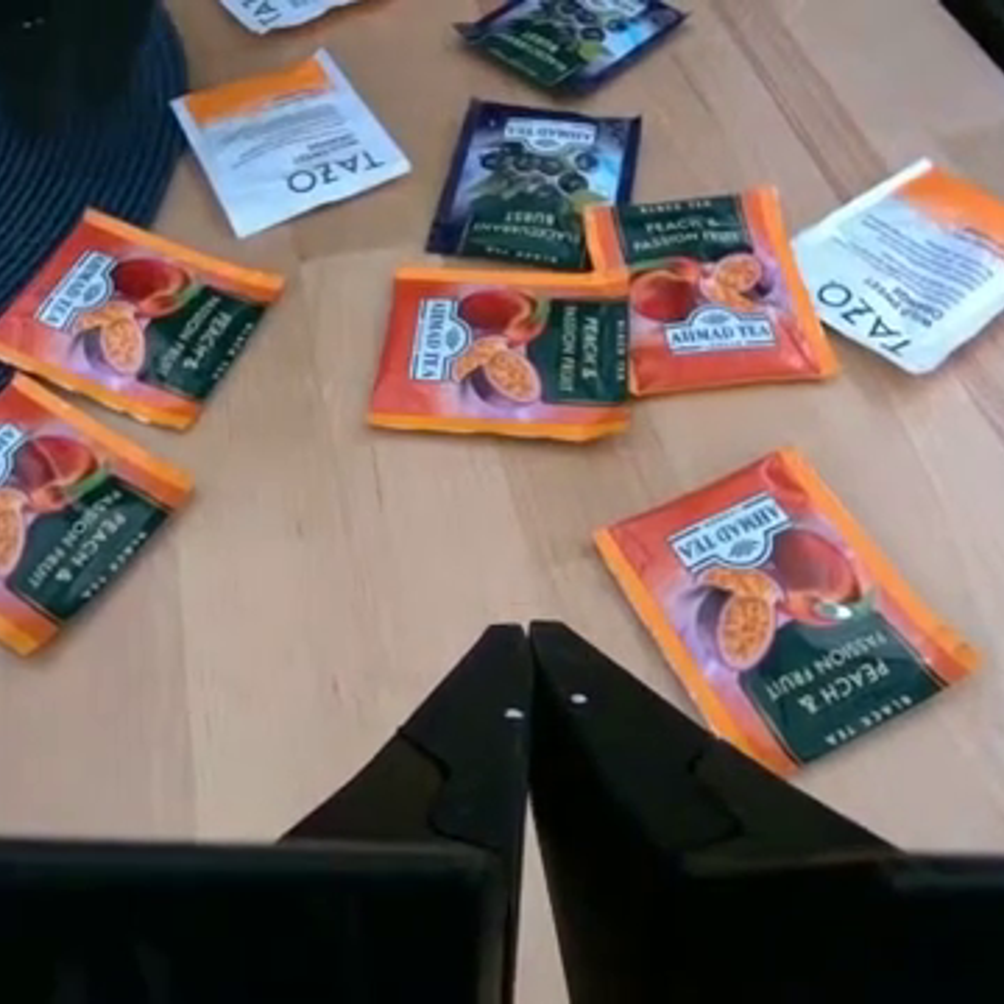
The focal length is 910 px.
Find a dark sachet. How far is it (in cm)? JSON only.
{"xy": [545, 163], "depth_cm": 32.0}
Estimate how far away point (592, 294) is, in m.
0.286
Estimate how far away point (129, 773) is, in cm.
21.7
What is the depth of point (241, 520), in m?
0.254
